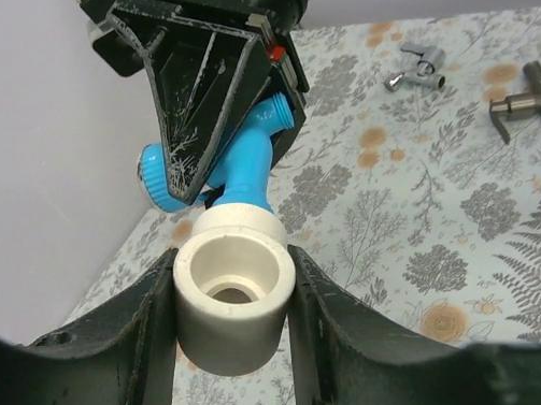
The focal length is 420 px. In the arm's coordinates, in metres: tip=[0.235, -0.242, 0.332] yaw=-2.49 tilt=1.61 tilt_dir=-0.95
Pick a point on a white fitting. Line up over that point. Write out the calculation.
White fitting: at (233, 269)
Spot straight below the gripper: (236, 260)
Offset right in the picture ≈ 0.003 m
Offset up in the picture ≈ -0.007 m
Picture right, in the arm's axes = (cos(yaw), sin(yaw)) = (cos(-2.49), sin(-2.49)) = (-0.795, -0.606)
Picture up, in the arm's axes = (-sin(yaw), cos(yaw)) = (0.606, -0.795)
Move = offset right × picture right + offset up × picture up = 0.003 × (-0.795, -0.606) + (-0.007) × (0.606, -0.795) = (-0.007, 0.004) m
Goal = tip + move = (0.235, -0.242) + (-0.007, 0.004) = (0.228, -0.238) m
Distance to move = √((-0.007)² + 0.004²) = 0.008 m
Lined up before the move (within 0.02 m)? 0.008 < 0.02, so yes
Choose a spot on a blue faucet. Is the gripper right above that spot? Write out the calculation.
Blue faucet: at (243, 167)
Spot straight below the gripper: (236, 260)
Offset right in the picture ≈ 0.001 m
Offset up in the picture ≈ 0.056 m
Picture right, in the arm's axes = (cos(yaw), sin(yaw)) = (cos(-2.49), sin(-2.49)) = (-0.795, -0.606)
Picture up, in the arm's axes = (-sin(yaw), cos(yaw)) = (0.606, -0.795)
Move = offset right × picture right + offset up × picture up = 0.001 × (-0.795, -0.606) + 0.056 × (0.606, -0.795) = (0.033, -0.045) m
Goal = tip + move = (0.235, -0.242) + (0.033, -0.045) = (0.268, -0.287) m
Distance to move = √(0.033² + (-0.045)²) = 0.056 m
Lined up (within 0.02 m)? 0.056 ≥ 0.02, so no
